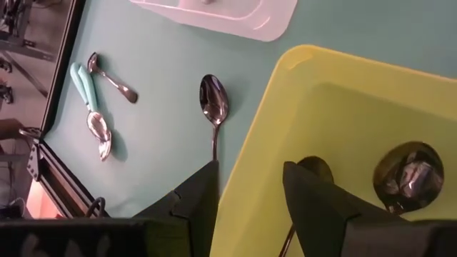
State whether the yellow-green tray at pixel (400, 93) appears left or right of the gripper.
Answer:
Right
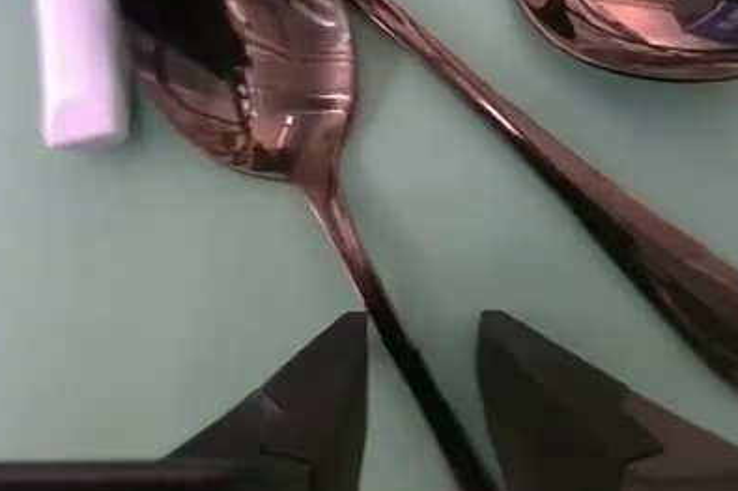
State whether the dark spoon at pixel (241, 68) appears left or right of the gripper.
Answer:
Left
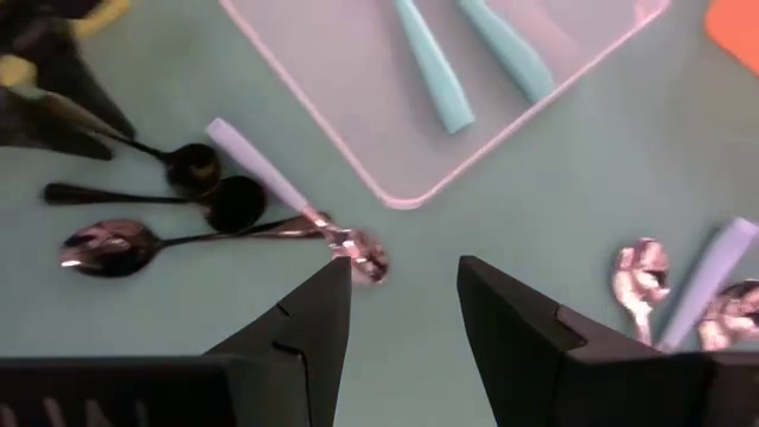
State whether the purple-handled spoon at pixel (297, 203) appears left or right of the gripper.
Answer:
Left
